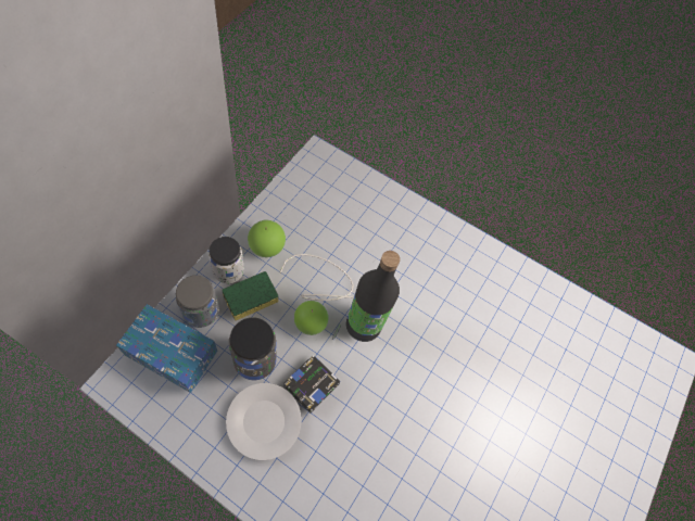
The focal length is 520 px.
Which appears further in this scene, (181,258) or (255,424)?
(181,258)

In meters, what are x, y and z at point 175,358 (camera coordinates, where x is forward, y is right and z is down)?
(0.957, -0.326, 0.185)

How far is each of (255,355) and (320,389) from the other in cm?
16.7

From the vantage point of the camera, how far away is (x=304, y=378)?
3.310 feet

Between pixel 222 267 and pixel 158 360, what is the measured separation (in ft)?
0.723

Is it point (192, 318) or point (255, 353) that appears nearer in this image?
point (255, 353)

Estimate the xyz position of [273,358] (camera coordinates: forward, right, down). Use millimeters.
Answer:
(967, -141, 185)

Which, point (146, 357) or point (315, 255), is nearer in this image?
point (146, 357)

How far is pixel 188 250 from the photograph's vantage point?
1.757m

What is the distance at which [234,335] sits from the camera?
0.918 metres

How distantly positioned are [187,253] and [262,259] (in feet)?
2.352

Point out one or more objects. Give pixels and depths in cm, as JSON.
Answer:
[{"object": "sponge", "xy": [250, 295], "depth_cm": 107.0}, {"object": "bottle", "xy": [374, 299], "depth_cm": 91.3}, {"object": "jar", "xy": [253, 348], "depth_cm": 91.2}, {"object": "box", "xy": [312, 383], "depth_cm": 100.6}]

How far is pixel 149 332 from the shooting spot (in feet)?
3.193

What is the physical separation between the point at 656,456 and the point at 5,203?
1.349m

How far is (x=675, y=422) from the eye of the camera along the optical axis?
1.089 metres

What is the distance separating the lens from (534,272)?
121.4 centimetres

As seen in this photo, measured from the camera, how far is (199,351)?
969 millimetres

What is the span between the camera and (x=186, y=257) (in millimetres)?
1774
